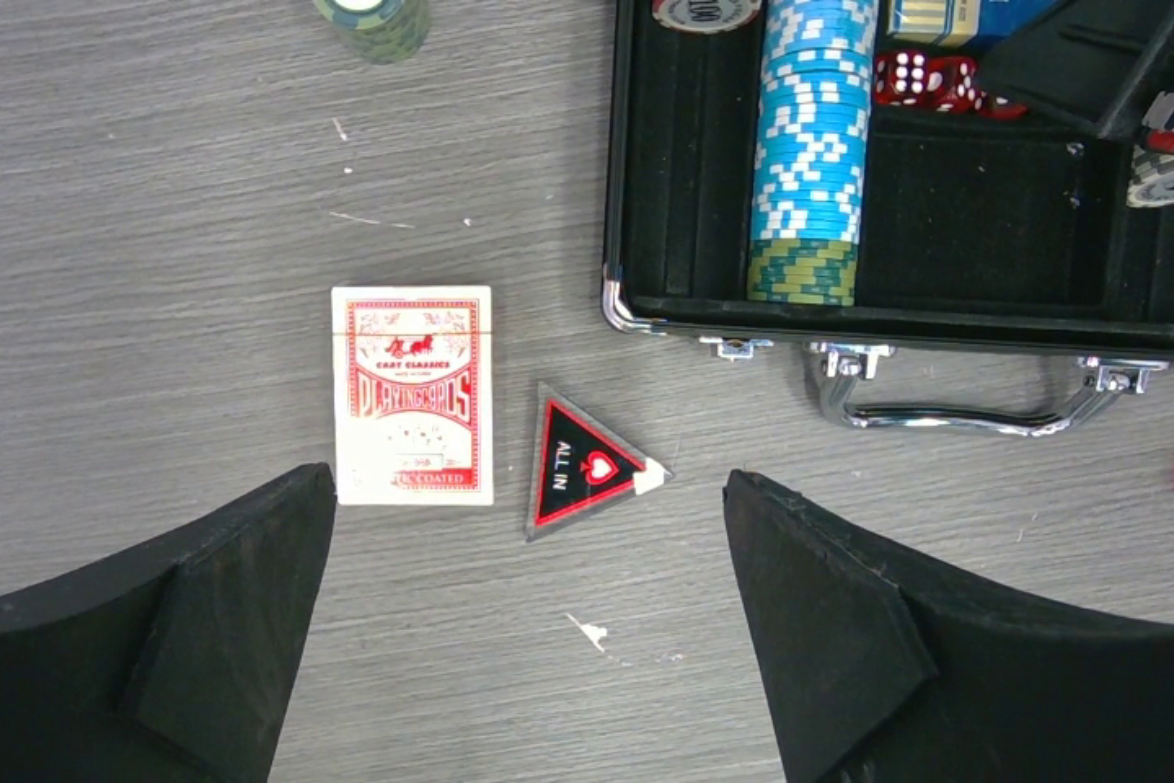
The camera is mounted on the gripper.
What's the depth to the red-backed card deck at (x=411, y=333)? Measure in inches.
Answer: That's 11.4 inches.
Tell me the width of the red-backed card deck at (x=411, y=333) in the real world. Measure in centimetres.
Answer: I'd say 6.5 centimetres.
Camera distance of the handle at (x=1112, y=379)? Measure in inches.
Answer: Roughly 10.6 inches.
